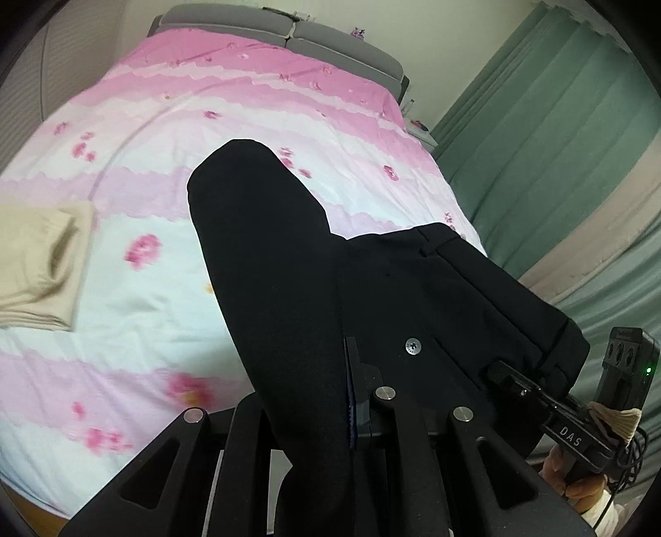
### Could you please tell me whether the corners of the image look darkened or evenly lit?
The corners are darkened, with black curved edges visible around the view.

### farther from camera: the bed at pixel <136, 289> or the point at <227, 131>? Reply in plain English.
The point at <227, 131> lies farther out.

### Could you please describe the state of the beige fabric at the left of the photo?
The beige fabric is folded and lying flat.

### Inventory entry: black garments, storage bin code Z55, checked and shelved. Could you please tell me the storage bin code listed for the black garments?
Z55

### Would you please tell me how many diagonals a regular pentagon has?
Five diagonals

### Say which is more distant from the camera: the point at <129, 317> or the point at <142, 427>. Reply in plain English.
The point at <129, 317> is further away.

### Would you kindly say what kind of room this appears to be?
A bedroom

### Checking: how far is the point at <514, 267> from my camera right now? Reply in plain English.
128.9 centimeters from the camera.

